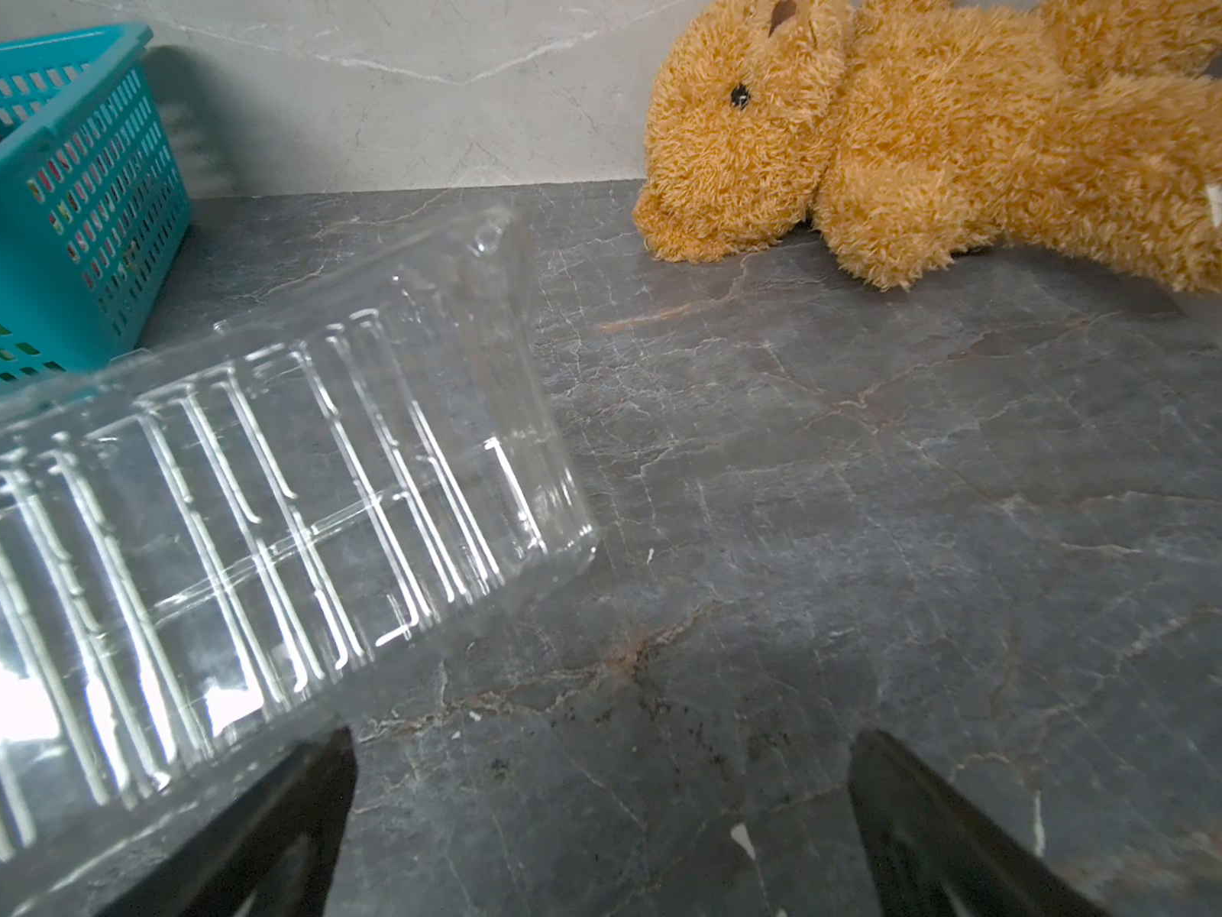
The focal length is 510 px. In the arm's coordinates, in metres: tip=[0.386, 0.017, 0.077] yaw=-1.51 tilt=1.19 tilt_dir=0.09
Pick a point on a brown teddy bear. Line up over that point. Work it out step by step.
Brown teddy bear: at (939, 128)
Where the gripper would land: (626, 821)
Error right in the picture: about 0.155 m
Error up in the picture: about 0.249 m
Picture right, in the arm's axes = (cos(yaw), sin(yaw)) = (cos(-1.51), sin(-1.51)) = (0.061, -0.998)
Picture up, in the arm's axes = (-sin(yaw), cos(yaw)) = (0.998, 0.061)
Move = error right * picture right + error up * picture up = 0.155 * (0.061, -0.998) + 0.249 * (0.998, 0.061) = (0.258, -0.140) m
New position = tip + move = (0.386, 0.017) + (0.258, -0.140) = (0.644, -0.123) m
Distance to move = sqrt(0.258^2 + (-0.140)^2) = 0.294 m
Lined up before moving (within 0.02 m)? 0.294 >= 0.02, so no
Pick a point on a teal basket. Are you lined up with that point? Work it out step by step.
Teal basket: at (43, 240)
Where the gripper would land: (626, 821)
Error right in the picture: about -0.262 m
Error up in the picture: about 0.196 m
Picture right, in the arm's axes = (cos(yaw), sin(yaw)) = (cos(-1.51), sin(-1.51)) = (0.061, -0.998)
Picture up, in the arm's axes = (-sin(yaw), cos(yaw)) = (0.998, 0.061)
Move = error right * picture right + error up * picture up = -0.262 * (0.061, -0.998) + 0.196 * (0.998, 0.061) = (0.180, 0.273) m
New position = tip + move = (0.386, 0.017) + (0.180, 0.273) = (0.566, 0.290) m
Distance to move = sqrt(0.180^2 + 0.273^2) = 0.327 m
Lined up (within 0.02 m)? 0.327 >= 0.02, so no
